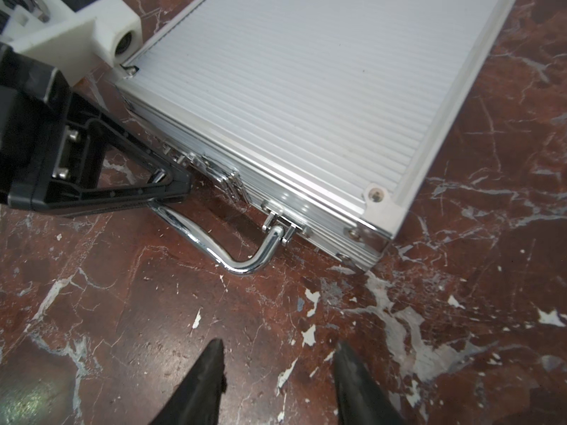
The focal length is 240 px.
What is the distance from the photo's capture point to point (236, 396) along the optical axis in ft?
0.514

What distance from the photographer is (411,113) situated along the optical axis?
14.9 cm

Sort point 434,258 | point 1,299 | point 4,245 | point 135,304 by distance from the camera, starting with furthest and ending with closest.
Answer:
point 4,245, point 1,299, point 135,304, point 434,258

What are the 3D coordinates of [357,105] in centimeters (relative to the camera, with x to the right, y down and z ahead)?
(4.3, -5.8, 14.2)

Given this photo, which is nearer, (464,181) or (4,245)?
(464,181)

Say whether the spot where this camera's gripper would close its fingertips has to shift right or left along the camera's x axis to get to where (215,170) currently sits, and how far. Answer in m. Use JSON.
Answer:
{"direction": "left", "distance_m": 0.043}

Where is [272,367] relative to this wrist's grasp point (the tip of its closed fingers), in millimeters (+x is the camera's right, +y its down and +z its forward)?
(-5, 45, 64)

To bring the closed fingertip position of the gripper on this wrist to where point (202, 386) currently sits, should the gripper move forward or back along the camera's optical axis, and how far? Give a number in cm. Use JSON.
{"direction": "back", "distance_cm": 2.6}

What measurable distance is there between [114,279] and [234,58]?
19.0cm

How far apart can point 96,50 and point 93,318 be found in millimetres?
187

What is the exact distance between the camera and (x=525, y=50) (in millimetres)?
211

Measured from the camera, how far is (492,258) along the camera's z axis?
16.2 cm

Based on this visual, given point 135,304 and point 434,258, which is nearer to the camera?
point 434,258

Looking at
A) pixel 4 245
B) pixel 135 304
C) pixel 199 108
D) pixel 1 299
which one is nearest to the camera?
pixel 199 108

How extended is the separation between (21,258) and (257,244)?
235mm

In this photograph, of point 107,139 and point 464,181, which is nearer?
point 107,139

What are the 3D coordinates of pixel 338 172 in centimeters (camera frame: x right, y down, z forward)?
(2.9, -1.9, 12.6)

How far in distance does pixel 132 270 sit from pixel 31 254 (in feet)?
0.381

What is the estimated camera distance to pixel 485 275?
0.159 meters

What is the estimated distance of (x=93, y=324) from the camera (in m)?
0.188

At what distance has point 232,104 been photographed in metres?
0.142

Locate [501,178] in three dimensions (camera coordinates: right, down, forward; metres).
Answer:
(0.158, -0.023, 0.178)

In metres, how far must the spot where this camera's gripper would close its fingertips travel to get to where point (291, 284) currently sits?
0.081

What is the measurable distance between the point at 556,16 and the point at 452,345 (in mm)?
278

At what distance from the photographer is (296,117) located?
13.2cm

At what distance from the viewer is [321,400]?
149 millimetres

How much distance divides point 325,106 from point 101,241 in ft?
0.725
